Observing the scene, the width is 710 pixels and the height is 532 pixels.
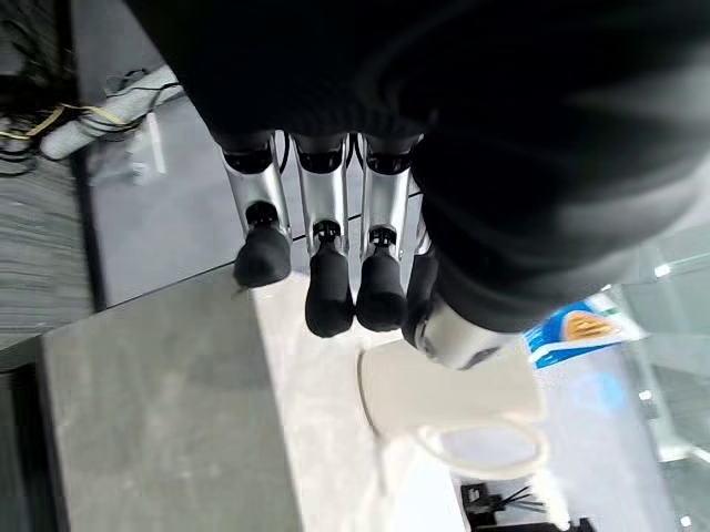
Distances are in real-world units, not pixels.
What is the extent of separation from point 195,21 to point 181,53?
0.012m

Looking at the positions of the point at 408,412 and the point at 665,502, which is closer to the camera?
the point at 408,412

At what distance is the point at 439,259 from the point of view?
7.9cm

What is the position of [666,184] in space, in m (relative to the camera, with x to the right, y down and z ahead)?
(0.042, -0.014, 0.048)

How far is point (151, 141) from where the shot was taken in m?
0.826

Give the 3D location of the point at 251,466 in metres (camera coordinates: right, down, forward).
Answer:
(-0.070, 0.114, 0.220)

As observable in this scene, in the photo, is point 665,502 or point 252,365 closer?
point 252,365

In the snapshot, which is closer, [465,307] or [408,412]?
[465,307]

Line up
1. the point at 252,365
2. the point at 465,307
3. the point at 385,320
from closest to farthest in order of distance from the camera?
the point at 465,307, the point at 385,320, the point at 252,365

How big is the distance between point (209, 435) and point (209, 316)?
0.255ft

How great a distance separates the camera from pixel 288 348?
229 mm

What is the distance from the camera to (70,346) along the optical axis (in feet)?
0.873

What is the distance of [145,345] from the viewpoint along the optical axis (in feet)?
0.809

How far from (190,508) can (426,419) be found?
18.3 cm

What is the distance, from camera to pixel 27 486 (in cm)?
26.9

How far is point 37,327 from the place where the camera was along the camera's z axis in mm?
741

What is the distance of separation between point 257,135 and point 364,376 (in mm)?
244

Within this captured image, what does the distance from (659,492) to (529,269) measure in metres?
0.736

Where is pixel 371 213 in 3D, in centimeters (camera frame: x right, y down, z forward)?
(0.4, -3.1, 14.7)

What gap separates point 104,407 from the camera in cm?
25.3

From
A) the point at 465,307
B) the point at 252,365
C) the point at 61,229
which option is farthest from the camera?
the point at 61,229

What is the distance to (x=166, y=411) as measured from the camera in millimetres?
239

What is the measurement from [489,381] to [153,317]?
0.838 ft
